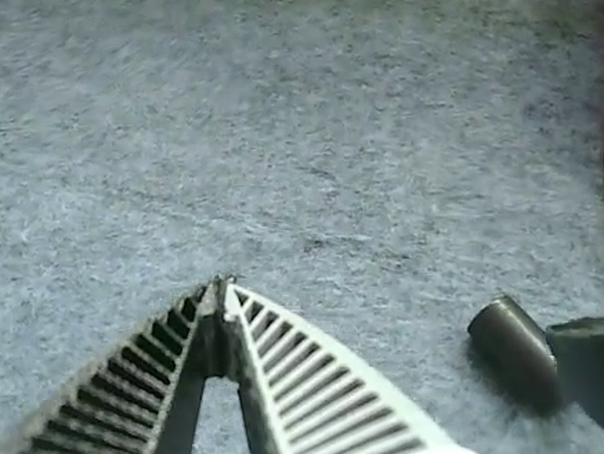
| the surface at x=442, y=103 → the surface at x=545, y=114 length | 4 cm. |
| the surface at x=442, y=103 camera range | 28 cm. |
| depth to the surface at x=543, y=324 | 22 cm. |
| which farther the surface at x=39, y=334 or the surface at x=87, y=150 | The surface at x=87, y=150. |
